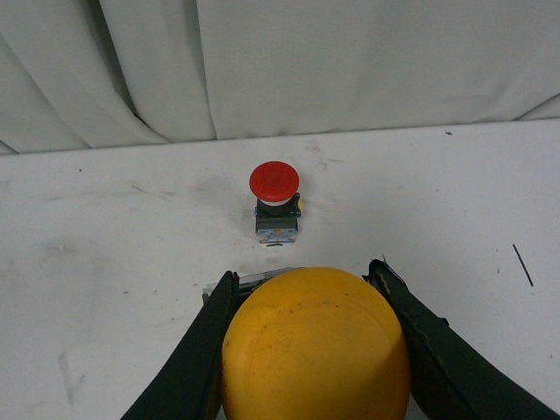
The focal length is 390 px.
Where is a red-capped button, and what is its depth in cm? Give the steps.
Pixel: (274, 180)
Edges: (258, 198), (290, 165)
Apparent size = √((290 − 258)² + (198 − 165)²) = 46 px
Physical size ≈ 3.7 cm
Depth = focal length × physical size / apparent size = 390 × 3.7 / 46 = 31.4 cm
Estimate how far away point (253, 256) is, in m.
0.345
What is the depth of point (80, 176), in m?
0.415
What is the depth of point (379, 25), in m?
0.301
